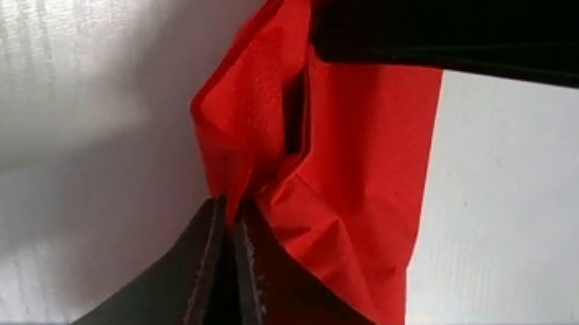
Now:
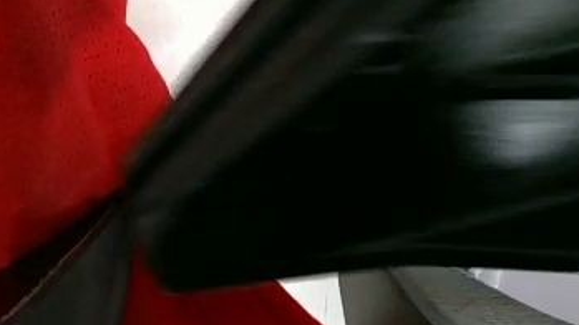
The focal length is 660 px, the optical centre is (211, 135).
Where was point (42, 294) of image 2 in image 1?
on the gripper
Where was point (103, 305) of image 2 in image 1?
on the gripper
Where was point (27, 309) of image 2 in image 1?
on the gripper
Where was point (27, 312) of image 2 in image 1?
on the gripper
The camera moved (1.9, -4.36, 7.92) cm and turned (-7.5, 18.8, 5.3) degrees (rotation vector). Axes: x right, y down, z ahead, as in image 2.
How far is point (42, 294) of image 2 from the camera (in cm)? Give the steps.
Same point in image 1: it moves with the camera, so can't triangulate
Estimated depth ≈ 9.1 cm
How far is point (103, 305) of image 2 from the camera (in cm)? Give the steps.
Same point in image 1: it moves with the camera, so can't triangulate
Estimated depth ≈ 12.4 cm
